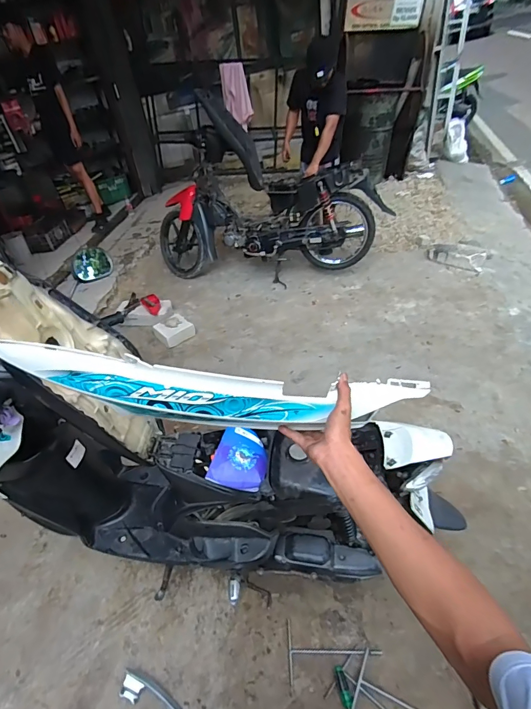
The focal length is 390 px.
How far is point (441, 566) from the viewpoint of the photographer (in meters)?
0.42

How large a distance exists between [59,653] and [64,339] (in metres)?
1.11

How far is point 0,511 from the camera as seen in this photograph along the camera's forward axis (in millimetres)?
1589

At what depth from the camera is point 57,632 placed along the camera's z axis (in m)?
1.25

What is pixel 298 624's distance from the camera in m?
1.28

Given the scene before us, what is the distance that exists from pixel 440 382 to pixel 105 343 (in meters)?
1.84

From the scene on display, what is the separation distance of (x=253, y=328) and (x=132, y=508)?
1.49 meters

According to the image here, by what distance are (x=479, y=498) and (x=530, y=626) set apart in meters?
0.45

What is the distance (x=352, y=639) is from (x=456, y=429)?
43.04 inches

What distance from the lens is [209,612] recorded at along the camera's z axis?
1316 millimetres

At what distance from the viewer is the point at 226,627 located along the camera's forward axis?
50.42 inches

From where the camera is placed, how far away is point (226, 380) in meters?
0.60

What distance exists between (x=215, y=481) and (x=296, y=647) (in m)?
0.70

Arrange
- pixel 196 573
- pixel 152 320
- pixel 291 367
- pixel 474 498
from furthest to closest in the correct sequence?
pixel 152 320 > pixel 291 367 > pixel 474 498 > pixel 196 573

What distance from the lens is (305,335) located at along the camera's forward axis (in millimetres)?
2576

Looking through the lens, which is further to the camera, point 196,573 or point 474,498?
point 474,498

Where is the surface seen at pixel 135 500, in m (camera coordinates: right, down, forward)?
(-0.507, 0.571, 1.427)

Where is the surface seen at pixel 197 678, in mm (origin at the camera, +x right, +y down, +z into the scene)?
(-224, 1056, 1159)

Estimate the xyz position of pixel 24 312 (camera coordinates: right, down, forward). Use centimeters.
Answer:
(-52.6, -8.7, 82.1)

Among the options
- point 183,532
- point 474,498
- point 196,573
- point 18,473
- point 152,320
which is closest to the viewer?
point 18,473

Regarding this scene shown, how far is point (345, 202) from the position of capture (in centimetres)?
270.7

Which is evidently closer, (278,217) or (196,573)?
(196,573)

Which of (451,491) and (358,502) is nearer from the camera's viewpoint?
(358,502)
